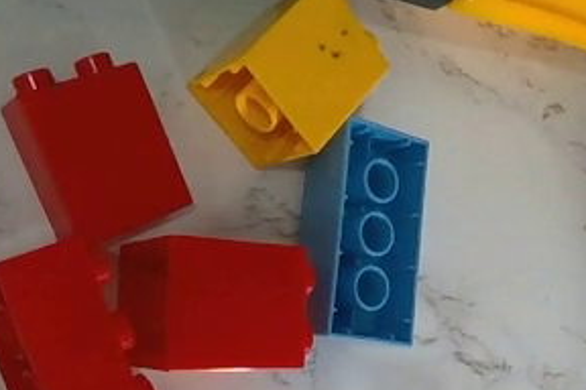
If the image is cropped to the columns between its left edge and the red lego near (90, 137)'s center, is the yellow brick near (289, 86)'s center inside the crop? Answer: no
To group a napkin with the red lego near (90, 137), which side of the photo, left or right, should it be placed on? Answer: left
